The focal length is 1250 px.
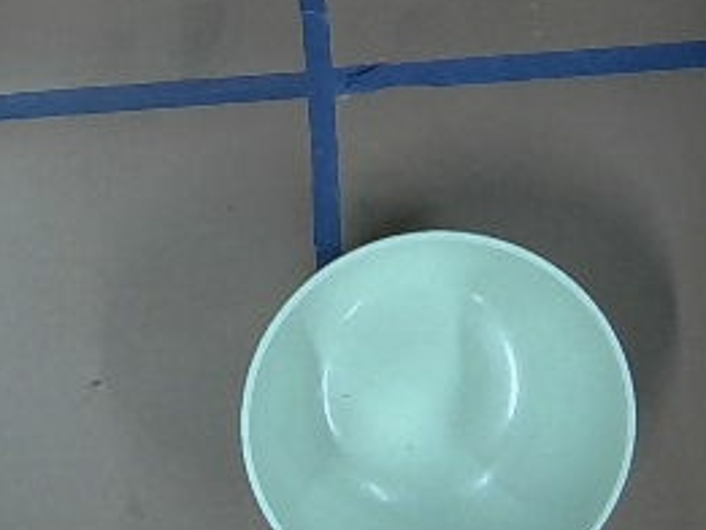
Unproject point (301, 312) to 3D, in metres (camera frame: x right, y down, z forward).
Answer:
(-0.019, 0.017, 0.451)

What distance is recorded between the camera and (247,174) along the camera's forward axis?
18.54 inches

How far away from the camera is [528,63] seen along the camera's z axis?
468mm

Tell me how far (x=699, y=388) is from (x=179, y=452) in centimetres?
20.2

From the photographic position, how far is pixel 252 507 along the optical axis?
0.50m

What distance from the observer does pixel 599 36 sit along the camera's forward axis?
46.7 centimetres

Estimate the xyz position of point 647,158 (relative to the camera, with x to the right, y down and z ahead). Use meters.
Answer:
(0.111, -0.041, 0.478)

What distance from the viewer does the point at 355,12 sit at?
1.508 ft

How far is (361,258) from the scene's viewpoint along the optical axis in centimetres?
44.5

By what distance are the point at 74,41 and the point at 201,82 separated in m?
0.05

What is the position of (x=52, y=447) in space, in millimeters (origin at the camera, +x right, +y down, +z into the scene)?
(-117, 71, 489)

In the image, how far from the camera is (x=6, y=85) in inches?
18.01

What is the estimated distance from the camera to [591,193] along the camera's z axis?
0.48 meters

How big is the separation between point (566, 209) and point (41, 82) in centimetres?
20.4

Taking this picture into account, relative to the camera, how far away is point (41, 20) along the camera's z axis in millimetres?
453

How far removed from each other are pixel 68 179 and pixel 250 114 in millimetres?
73

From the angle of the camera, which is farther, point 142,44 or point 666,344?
point 666,344

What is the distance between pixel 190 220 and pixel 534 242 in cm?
13.1

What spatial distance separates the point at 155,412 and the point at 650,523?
0.650 ft
